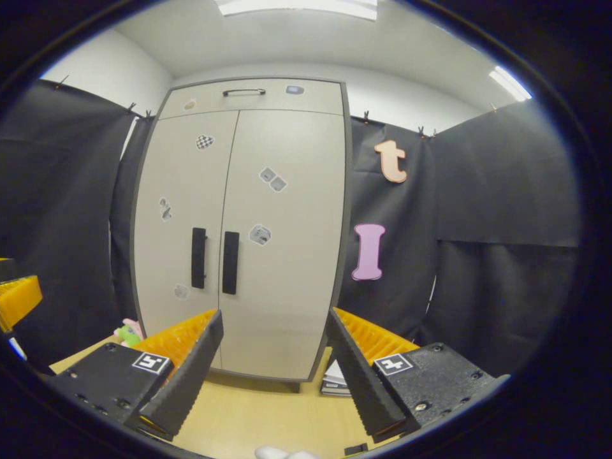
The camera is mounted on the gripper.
**Question:** Give me the range from the camera to the surface at (415, 204). A rough figure will do. Answer in a sentence.
**Answer:** Measured from the camera, the surface at (415, 204) is 101 cm away.

**Question:** Give me the range from the camera to the surface at (412, 260). A rough figure will do. Answer in a sentence.
**Answer:** Measured from the camera, the surface at (412, 260) is 100 cm away.

**Question:** Give me the range from the camera to the surface at (405, 333). A rough figure will do. Answer in a sentence.
**Answer:** Measured from the camera, the surface at (405, 333) is 99 cm away.

**Question:** Give me the range from the camera to the surface at (117, 236). A rough figure will do. Answer in a sentence.
**Answer:** Measured from the camera, the surface at (117, 236) is 76 cm away.

**Question:** Give me the range from the camera to the surface at (123, 213). A rough figure will do. Answer in a sentence.
**Answer:** Measured from the camera, the surface at (123, 213) is 77 cm away.

**Question:** Give me the range from the camera to the surface at (211, 142). A rough figure will do. Answer in a sentence.
**Answer:** Measured from the camera, the surface at (211, 142) is 41 cm away.

**Question:** depth of the surface at (153, 359)
A rough figure will do. Answer in a sentence.
**Answer:** The estimated depth of the surface at (153, 359) from the camera is 5 cm.

**Question:** Distance of the surface at (123, 213) relative to the surface at (405, 333)? A rough figure will do. Answer in a sentence.
**Answer:** Measured point to point, the surface at (405, 333) and the surface at (123, 213) are 182 cm apart.

